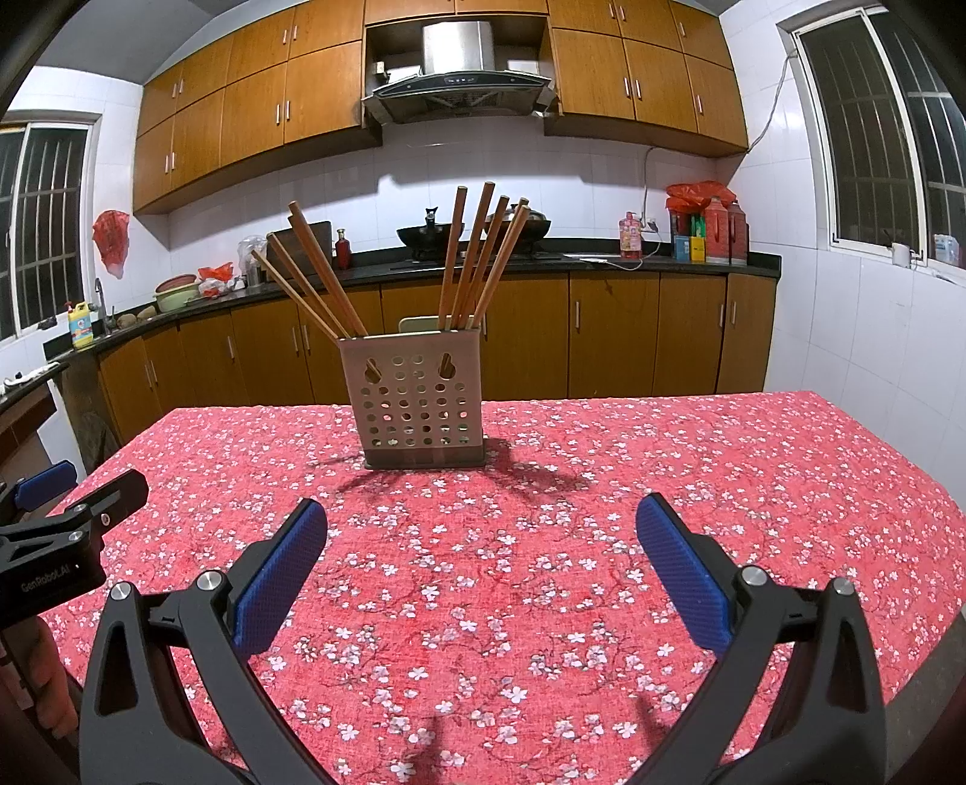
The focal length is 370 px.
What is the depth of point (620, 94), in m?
1.272
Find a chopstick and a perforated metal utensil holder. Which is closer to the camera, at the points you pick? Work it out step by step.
Chopstick: pixel (296, 219), depth: about 24.4 cm
Perforated metal utensil holder: pixel (417, 418), depth: about 35.9 cm
Depths: 24.4 < 35.9
Answer: chopstick
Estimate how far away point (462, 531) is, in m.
0.289
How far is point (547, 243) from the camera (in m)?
1.892
